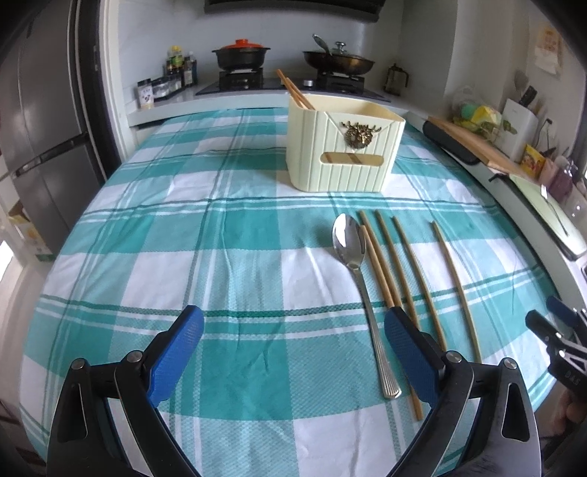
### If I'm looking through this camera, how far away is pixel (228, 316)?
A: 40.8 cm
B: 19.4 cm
B

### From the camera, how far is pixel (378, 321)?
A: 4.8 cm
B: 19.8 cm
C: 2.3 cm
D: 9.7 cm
B

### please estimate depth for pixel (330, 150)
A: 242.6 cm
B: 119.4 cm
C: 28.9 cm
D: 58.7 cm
C

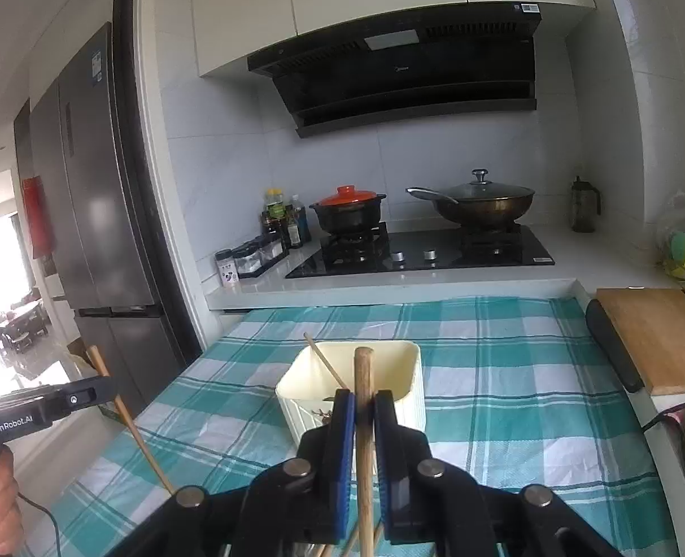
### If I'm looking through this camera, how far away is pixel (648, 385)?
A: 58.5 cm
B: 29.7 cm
B

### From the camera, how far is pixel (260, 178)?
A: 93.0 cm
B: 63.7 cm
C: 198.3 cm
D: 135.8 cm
D

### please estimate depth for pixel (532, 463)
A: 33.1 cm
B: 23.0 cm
A

